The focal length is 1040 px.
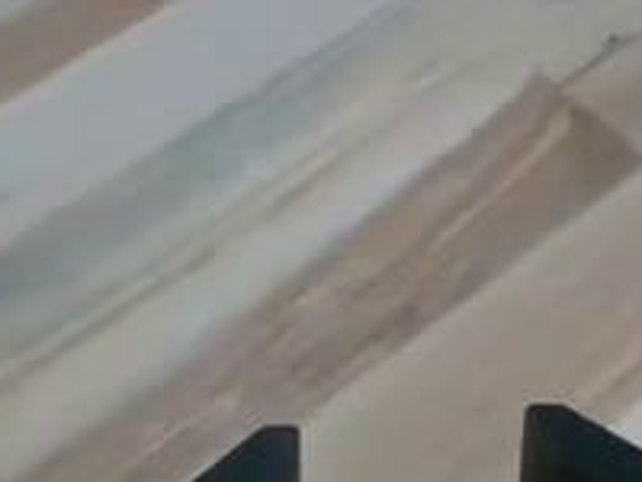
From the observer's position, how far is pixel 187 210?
0.883ft

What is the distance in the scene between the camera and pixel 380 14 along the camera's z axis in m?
0.30

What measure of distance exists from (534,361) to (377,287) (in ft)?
0.14

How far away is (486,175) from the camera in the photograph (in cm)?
26.4

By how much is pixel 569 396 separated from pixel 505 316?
0.02m

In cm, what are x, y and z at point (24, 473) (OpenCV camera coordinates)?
(-6.7, 5.2, 23.2)

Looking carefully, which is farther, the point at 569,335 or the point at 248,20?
the point at 248,20

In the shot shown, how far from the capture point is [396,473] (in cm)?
22.2

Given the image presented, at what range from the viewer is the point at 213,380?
0.24 m

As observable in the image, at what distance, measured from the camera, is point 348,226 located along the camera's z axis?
0.26 m

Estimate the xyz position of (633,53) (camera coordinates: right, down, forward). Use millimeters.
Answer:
(84, -50, 281)

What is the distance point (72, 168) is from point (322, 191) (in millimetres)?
69

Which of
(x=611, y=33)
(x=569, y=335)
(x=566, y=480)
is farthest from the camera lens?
(x=611, y=33)

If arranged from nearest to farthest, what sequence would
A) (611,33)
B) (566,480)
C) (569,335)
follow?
(566,480), (569,335), (611,33)

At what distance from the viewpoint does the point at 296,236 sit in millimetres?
261

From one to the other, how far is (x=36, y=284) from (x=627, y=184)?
0.490 ft

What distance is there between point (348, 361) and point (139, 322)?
5.2 centimetres

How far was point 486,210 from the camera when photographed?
0.26 metres

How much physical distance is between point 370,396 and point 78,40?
146 millimetres

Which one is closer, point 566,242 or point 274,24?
point 566,242

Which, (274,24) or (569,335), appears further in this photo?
(274,24)

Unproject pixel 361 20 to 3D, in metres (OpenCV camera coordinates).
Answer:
(0.011, -0.063, 0.299)

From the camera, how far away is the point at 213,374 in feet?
0.79
